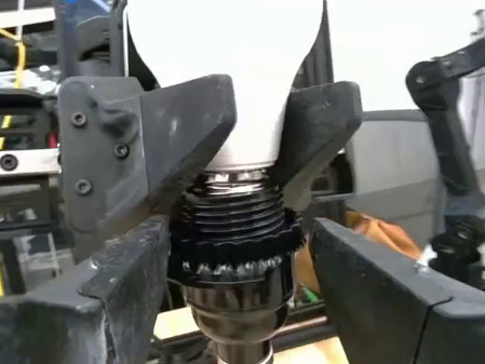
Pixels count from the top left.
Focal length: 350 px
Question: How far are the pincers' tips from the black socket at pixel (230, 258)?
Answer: 0.3 inches

